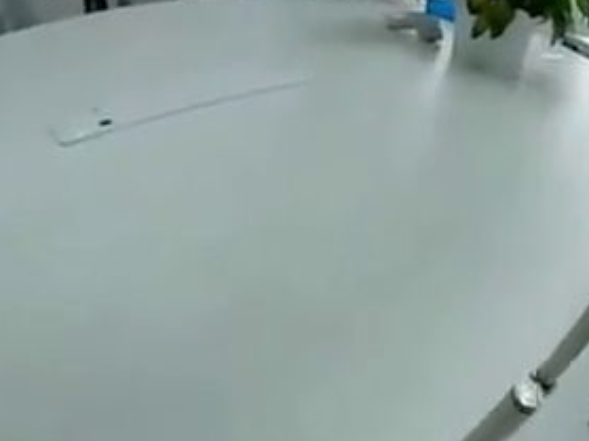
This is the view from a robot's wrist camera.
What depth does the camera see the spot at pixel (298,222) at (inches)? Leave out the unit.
10.8

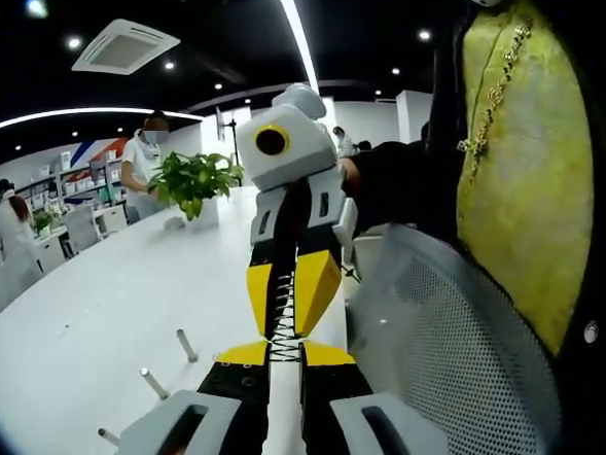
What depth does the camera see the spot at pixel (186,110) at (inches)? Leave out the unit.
171.9

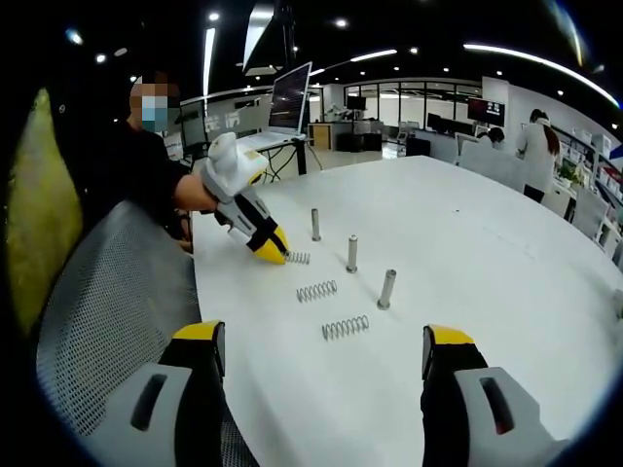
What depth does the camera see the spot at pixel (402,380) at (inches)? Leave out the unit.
6.2

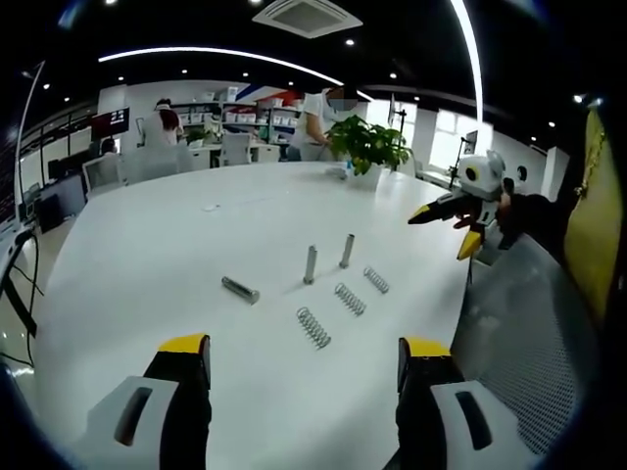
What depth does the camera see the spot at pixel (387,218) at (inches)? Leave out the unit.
23.1

